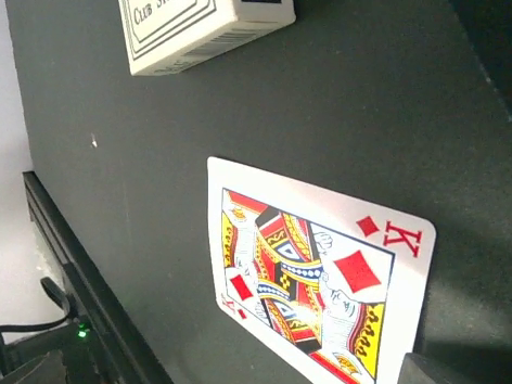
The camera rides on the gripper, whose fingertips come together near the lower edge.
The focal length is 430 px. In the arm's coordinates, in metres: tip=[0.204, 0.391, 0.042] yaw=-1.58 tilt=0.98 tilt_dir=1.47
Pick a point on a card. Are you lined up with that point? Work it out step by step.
Card: at (320, 270)
Spot straight below the gripper: (340, 326)
Error right in the picture ≈ -0.008 m
Error up in the picture ≈ 0.013 m
Picture right, in the arm's axes = (cos(yaw), sin(yaw)) = (cos(-1.58), sin(-1.58)) = (-0.009, -1.000)
Picture up, in the arm's axes = (-sin(yaw), cos(yaw)) = (1.000, -0.009)
Move = error right × picture right + error up × picture up = -0.008 × (-0.009, -1.000) + 0.013 × (1.000, -0.009) = (0.013, 0.008) m
Goal = tip + move = (0.204, 0.391) + (0.013, 0.008) = (0.217, 0.399) m
Distance to move = √(0.013² + 0.008²) = 0.015 m
Lined up (within 0.02 m)? 0.015 < 0.02, so yes
